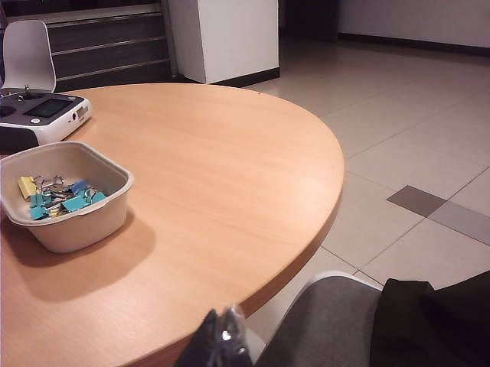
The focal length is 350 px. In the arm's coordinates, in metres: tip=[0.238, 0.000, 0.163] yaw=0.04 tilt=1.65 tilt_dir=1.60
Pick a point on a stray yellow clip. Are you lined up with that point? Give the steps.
Stray yellow clip: at (26, 185)
Going straight down, the gripper lands: below the picture
Gap right in the picture ~ -0.276 m
Gap up in the picture ~ 0.299 m
Picture right, in the arm's axes = (cos(yaw), sin(yaw)) = (cos(0.04), sin(0.04)) = (0.999, 0.040)
Picture up, in the arm's axes = (-sin(yaw), cos(yaw)) = (-0.040, 0.999)
Move = gap right * picture right + gap up * picture up = -0.276 * (0.999, 0.040) + 0.299 * (-0.040, 0.999) = (-0.288, 0.288) m
Target = tip + move = (0.238, 0.000) + (-0.288, 0.288) = (-0.050, 0.288) m
Length of the move = sqrt((-0.288)**2 + 0.288**2) = 0.407 m
Lined up (within 0.02 m)? 0.407 >= 0.02, so no
